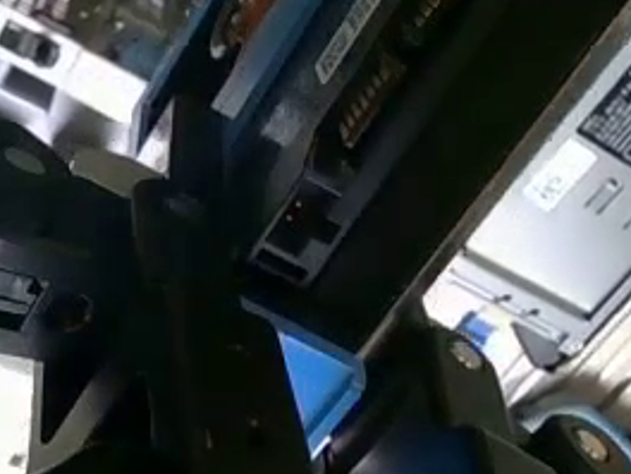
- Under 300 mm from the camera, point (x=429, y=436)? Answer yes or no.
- yes
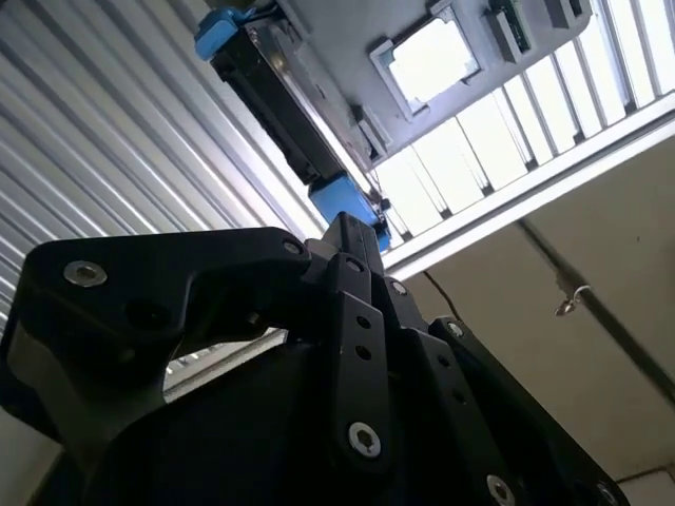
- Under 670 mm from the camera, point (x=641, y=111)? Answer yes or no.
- yes
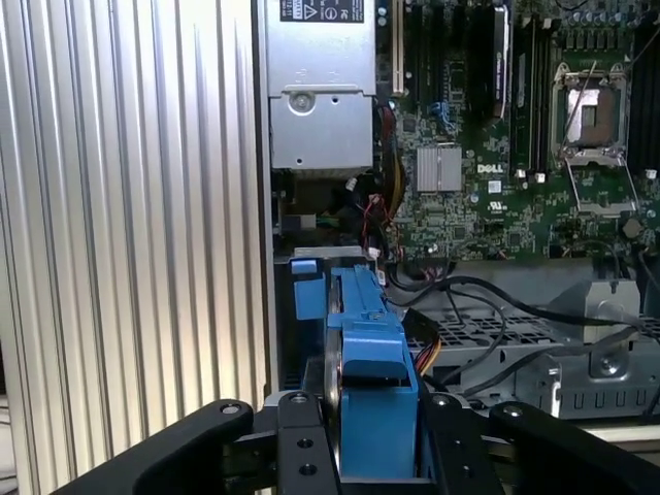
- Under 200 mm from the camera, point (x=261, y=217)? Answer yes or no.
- no
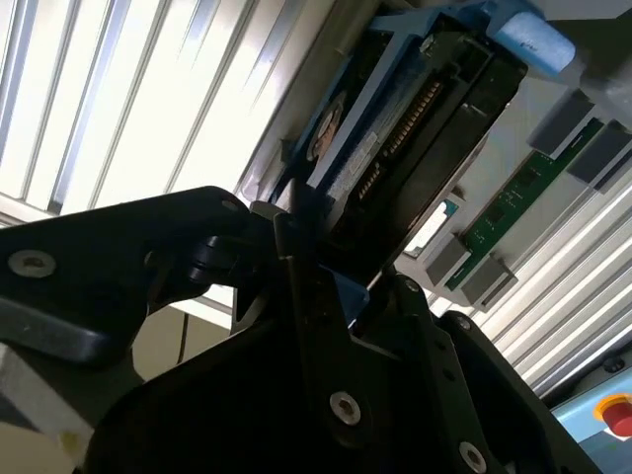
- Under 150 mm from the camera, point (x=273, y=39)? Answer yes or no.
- no
